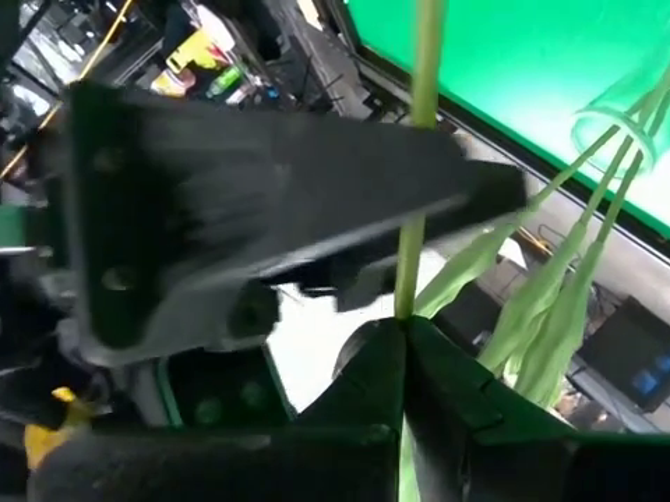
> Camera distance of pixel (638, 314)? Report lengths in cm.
Around 266.1 cm.
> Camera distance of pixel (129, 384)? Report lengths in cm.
Around 12.8 cm.
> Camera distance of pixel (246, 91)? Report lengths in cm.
Around 253.1 cm.
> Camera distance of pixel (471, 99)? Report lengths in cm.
Around 58.1 cm.
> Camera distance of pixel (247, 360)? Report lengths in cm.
Around 14.9 cm.
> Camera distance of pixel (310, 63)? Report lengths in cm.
Around 393.6 cm.
